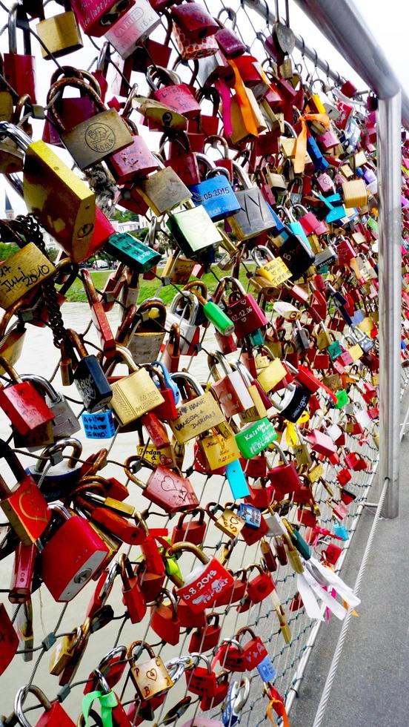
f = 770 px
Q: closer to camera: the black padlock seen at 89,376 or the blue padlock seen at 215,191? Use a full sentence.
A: Measured from the camera, the closer of the black padlock seen at 89,376 and the blue padlock seen at 215,191 is the black padlock.
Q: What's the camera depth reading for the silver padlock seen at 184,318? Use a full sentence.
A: In this image, the depth of the silver padlock seen at 184,318 is roughly 68.7 cm.
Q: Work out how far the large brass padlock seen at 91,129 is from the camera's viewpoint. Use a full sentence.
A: The camera's distance to the large brass padlock seen at 91,129 comes out to 51.1 cm.
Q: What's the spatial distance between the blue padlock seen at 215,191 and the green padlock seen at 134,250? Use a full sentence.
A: distance from the blue padlock seen at 215,191 to the green padlock seen at 134,250 is roughly 13.7 cm
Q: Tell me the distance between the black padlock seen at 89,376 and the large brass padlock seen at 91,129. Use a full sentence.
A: The vector from the black padlock seen at 89,376 to the large brass padlock seen at 91,129 has a length of 16.4 cm.
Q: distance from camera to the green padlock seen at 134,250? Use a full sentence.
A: In this image, the depth of the green padlock seen at 134,250 is roughly 56.0 cm.
